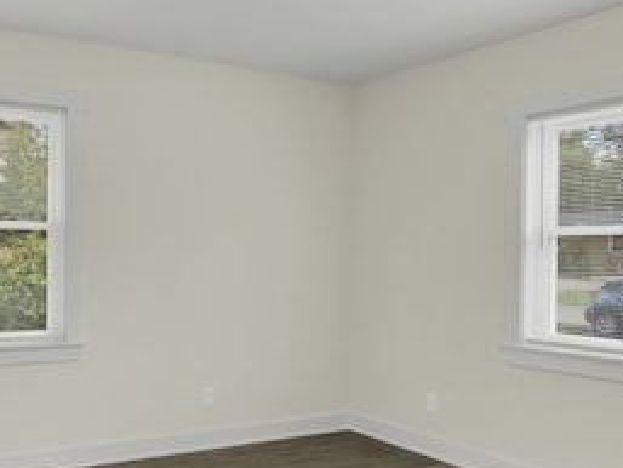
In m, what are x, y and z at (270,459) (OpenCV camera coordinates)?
(-0.29, 1.46, 4.41)

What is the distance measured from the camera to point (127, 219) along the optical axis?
420cm

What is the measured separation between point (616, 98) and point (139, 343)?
2.97 metres

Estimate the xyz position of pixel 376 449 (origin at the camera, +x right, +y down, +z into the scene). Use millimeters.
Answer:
(403, 1474, 4785)

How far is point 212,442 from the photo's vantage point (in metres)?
4.55

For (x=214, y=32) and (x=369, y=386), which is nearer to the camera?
(x=214, y=32)

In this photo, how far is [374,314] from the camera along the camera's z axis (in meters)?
5.19

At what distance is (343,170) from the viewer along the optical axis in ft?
17.5

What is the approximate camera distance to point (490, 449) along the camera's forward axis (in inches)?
174

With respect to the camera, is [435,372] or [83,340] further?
[435,372]

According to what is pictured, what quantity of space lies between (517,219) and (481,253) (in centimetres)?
32

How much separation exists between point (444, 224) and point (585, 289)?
0.92 meters

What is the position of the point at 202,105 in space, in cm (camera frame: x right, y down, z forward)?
(-76, -86, 459)

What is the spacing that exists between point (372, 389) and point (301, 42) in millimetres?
2523

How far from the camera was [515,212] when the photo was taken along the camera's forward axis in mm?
4350

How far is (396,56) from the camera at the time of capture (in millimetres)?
4681

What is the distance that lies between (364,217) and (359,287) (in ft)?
1.74

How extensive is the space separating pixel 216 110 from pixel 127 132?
705 millimetres

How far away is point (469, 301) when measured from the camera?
15.0 feet

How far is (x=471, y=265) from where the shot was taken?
15.0 feet
